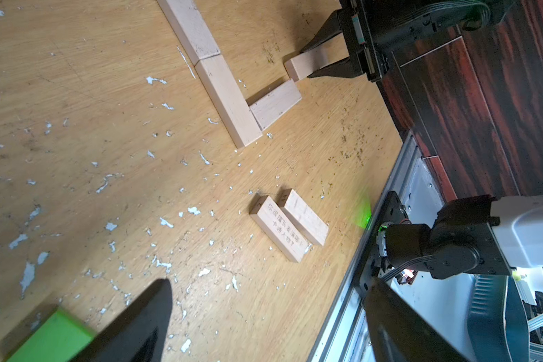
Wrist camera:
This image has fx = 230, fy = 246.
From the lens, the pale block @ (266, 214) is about 24 cm away.
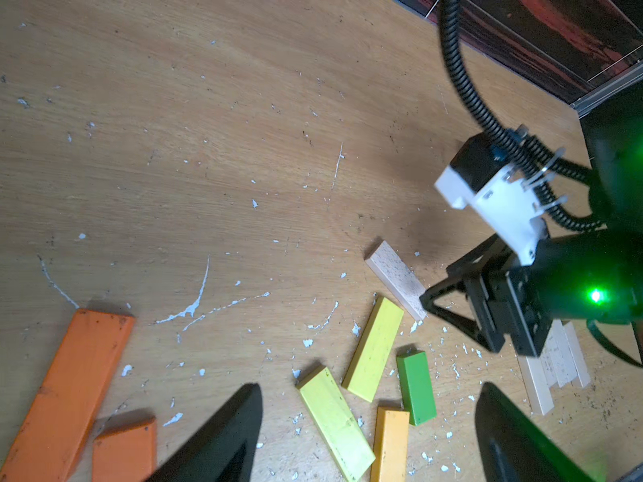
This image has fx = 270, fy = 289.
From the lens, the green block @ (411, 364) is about 28 cm away.
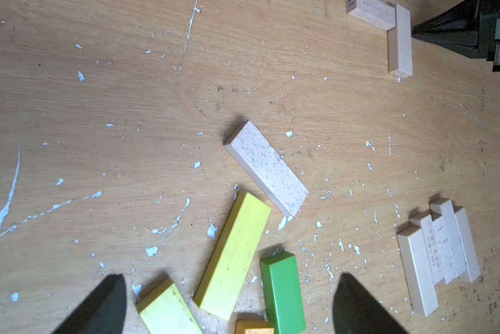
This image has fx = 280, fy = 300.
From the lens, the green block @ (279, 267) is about 24 cm away.
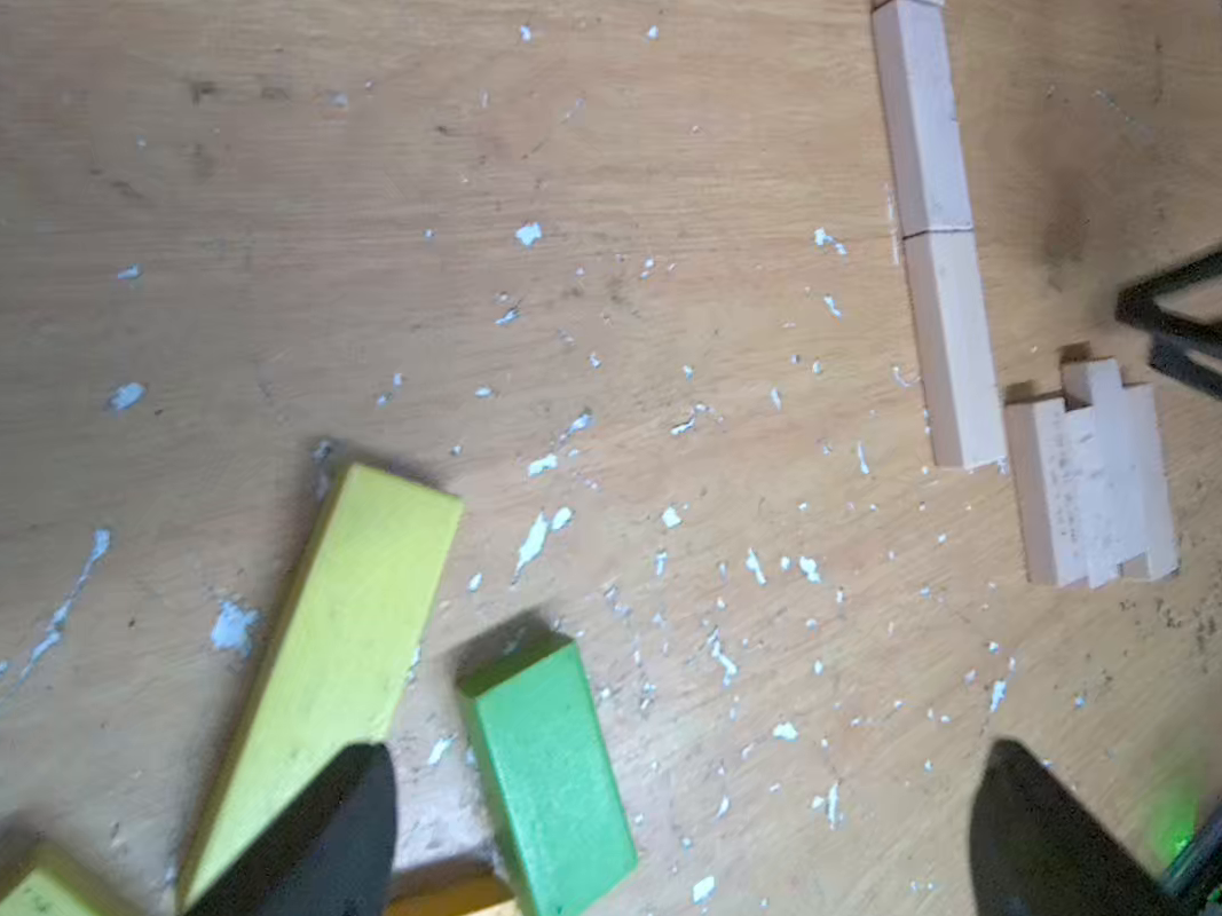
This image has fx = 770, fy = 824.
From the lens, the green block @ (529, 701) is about 19 cm away.
